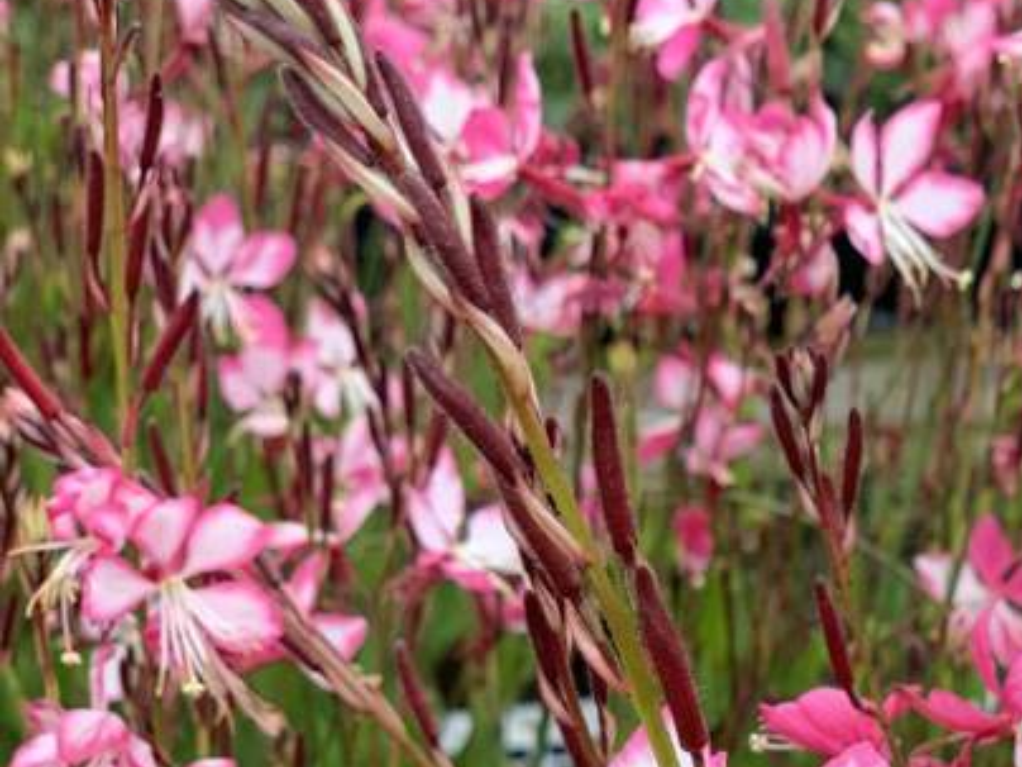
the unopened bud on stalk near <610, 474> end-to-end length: 0.015 meters
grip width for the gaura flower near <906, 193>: 0.023 meters
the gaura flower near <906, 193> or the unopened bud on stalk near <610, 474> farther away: the gaura flower
